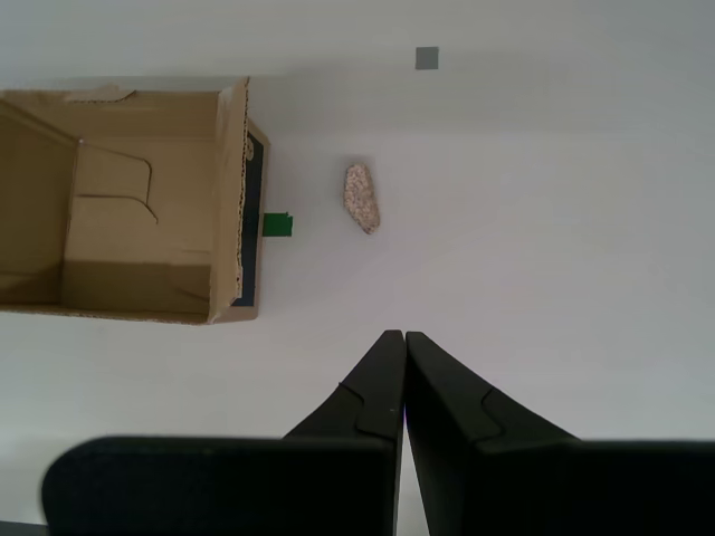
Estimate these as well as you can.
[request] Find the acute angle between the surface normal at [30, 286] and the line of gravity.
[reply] 86 degrees
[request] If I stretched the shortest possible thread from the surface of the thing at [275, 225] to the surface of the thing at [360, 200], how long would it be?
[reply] 0.063 meters
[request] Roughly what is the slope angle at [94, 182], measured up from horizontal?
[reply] 2 degrees
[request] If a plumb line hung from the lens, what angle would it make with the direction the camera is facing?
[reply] 9 degrees
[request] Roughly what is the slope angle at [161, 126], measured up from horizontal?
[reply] 87 degrees
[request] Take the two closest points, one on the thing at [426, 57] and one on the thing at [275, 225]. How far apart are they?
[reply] 0.202 meters
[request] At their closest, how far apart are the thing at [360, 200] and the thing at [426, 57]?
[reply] 0.120 meters
